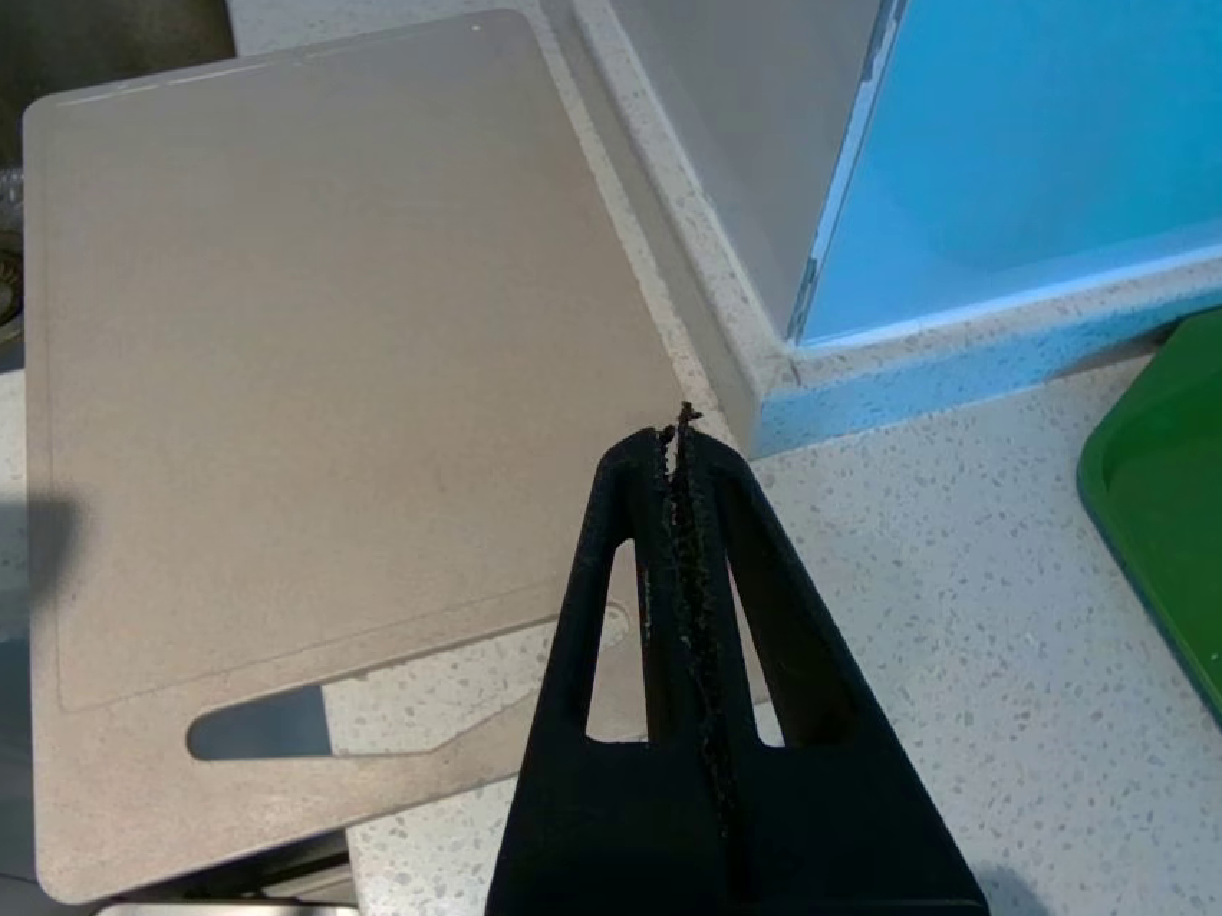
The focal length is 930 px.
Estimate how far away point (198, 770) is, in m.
0.295
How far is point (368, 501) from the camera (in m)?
0.341
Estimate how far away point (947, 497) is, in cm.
34.6
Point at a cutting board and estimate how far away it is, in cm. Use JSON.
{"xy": [352, 359], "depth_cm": 37.1}
